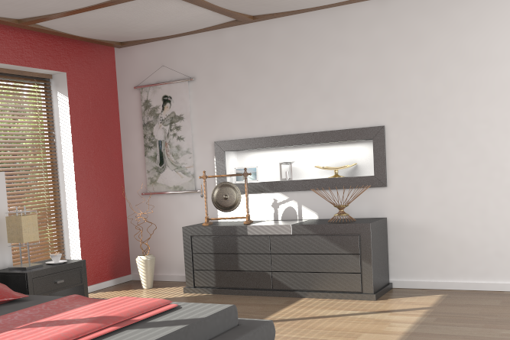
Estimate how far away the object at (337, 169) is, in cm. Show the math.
Opposite edges: (315, 167), (356, 164)
Physical span ≈ 37.3 cm
Span in the image = √((356 − 315)² + (167 − 164)²) = 41 px
Focal length ≈ 680 px
Depth = focal length × physical span / span in the image = 680 × 37.3 / 41 = 618.6 cm
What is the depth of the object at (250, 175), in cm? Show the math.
Opposite edges: (235, 172), (257, 172)
Physical span ≈ 20.5 cm
Span in the image = 257 − 235 = 22 px
Depth = focal length × physical span / span in the image = 680 × 20.5 / 22 = 633.6 cm
